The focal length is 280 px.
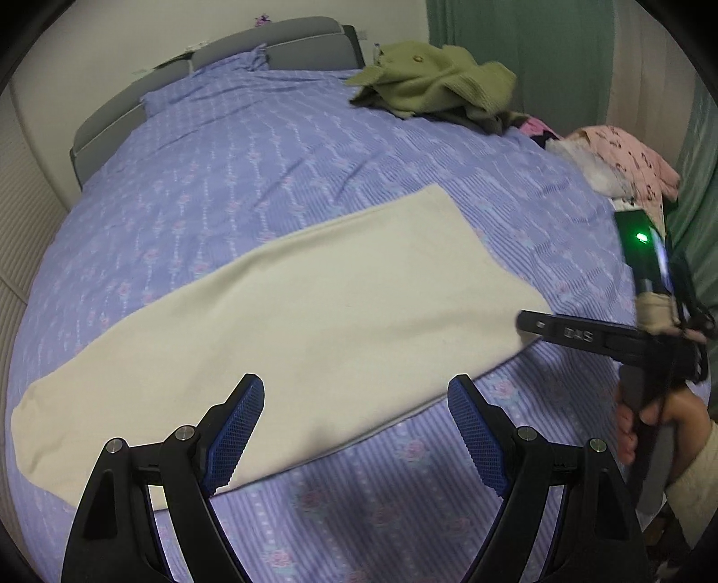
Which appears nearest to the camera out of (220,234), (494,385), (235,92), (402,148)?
(494,385)

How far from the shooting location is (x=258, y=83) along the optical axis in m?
0.827

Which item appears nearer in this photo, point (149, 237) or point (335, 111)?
point (149, 237)

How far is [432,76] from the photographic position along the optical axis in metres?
0.474

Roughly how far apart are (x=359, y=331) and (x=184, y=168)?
608mm

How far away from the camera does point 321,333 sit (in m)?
0.266

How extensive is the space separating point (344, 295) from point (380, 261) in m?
0.058

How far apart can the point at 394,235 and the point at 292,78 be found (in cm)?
109.8

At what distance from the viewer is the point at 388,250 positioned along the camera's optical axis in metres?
0.313

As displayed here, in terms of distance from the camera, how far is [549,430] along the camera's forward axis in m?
0.191

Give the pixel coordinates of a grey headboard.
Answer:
[269,43]

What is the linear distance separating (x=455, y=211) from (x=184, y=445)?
14.60 inches

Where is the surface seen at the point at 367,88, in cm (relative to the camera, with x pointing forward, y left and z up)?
(58.5, -3.3, 60.1)

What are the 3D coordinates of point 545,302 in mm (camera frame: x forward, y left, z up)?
(261, -218, 4)

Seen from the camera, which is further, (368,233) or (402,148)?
(402,148)

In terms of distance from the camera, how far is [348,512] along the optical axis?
0.589 ft

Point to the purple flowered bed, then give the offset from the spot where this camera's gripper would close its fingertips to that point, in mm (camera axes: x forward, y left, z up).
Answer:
(269,157), offset (344, 173, 332)

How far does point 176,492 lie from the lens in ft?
0.153

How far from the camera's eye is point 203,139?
25.27 inches
